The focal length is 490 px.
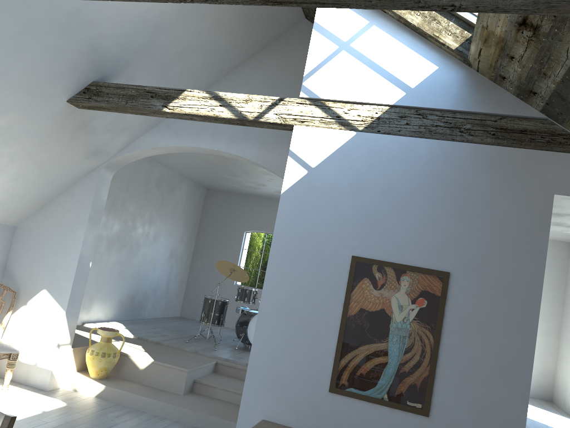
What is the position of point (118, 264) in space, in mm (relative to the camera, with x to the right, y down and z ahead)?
(-2868, 869, 8519)

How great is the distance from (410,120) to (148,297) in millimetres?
7173

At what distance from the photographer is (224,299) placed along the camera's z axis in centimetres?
848

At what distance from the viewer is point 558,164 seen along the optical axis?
360 cm

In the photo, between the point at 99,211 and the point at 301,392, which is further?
the point at 99,211

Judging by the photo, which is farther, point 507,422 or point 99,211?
point 99,211

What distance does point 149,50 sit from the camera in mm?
4849

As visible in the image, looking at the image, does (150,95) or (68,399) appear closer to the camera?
(150,95)

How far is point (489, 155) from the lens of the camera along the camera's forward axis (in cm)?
373

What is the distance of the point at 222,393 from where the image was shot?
624 cm

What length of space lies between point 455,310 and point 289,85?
10.5 feet

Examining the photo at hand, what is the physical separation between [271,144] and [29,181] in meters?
2.79

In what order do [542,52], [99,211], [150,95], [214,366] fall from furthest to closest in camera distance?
[214,366] → [99,211] → [150,95] → [542,52]

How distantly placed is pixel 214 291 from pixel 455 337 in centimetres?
790

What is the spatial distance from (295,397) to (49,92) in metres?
3.53

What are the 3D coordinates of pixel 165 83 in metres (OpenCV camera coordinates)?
(-1.31, -1.43, 5.41)

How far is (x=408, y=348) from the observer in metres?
3.65

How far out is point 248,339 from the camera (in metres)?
8.02

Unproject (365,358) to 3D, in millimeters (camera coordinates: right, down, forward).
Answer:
(609, 1086, 3711)

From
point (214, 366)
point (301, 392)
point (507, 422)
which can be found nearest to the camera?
point (507, 422)

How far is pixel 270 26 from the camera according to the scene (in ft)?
18.1

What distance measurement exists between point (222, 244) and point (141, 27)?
6.95m

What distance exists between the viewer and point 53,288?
19.6 feet
